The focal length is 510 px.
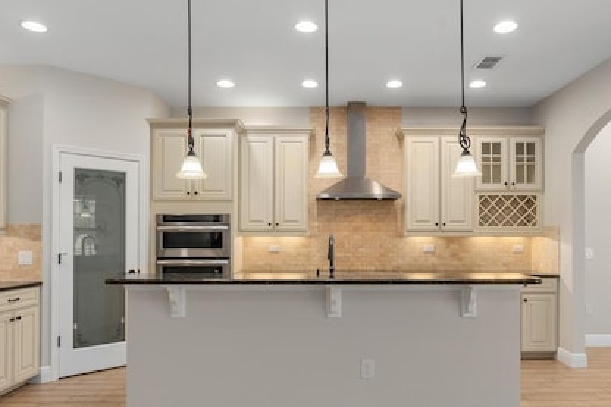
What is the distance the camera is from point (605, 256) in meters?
6.08

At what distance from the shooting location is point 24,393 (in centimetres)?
448

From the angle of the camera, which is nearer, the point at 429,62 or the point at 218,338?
the point at 218,338

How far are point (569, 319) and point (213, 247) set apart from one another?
385 centimetres

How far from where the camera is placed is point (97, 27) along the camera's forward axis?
4109mm

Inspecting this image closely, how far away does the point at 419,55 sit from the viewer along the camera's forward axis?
4.57 meters

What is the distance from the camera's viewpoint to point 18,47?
458 centimetres

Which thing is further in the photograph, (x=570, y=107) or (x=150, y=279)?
(x=570, y=107)

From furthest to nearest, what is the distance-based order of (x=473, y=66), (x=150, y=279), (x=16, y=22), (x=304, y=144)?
(x=304, y=144), (x=473, y=66), (x=16, y=22), (x=150, y=279)

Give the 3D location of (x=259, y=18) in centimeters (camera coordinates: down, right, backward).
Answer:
(-137, -34, -389)

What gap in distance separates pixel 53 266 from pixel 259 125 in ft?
8.67

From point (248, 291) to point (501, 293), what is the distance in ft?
5.52

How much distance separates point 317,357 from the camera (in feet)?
10.9

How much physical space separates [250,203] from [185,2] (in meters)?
2.68

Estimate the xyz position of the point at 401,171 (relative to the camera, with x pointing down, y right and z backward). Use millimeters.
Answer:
(-390, 1183, -6211)

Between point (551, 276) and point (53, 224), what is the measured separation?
16.9 feet

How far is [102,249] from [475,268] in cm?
423

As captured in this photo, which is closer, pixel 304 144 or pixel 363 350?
pixel 363 350

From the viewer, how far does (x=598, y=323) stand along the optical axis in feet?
19.8

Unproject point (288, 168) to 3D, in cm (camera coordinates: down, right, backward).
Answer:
(-40, -19, -597)

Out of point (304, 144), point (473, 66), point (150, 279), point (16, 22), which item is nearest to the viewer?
point (150, 279)

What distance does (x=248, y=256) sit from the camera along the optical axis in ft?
20.3

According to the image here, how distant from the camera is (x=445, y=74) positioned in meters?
5.07
